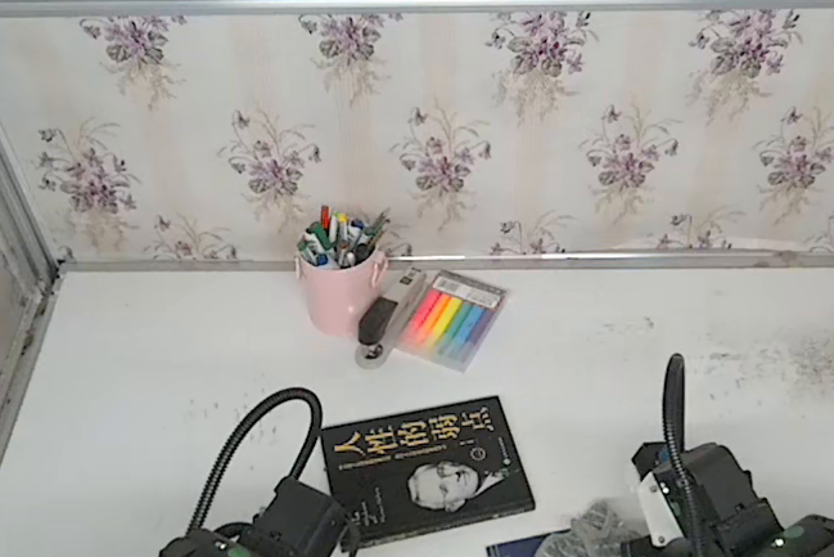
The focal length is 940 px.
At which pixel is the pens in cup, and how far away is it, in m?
(333, 239), 1.128 m
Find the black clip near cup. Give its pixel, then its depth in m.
(370, 350), 1.127 m
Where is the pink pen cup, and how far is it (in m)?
(337, 296), 1.127 m
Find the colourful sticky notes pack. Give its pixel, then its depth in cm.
(450, 320), 116.5 cm
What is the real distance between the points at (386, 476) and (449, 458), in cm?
7.2
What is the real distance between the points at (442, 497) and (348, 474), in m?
0.107
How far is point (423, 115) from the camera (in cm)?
113.0
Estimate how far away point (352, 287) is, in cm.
110.8
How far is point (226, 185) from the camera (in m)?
1.183
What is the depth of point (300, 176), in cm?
118.7
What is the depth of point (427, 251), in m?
1.270
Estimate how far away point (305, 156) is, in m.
1.165
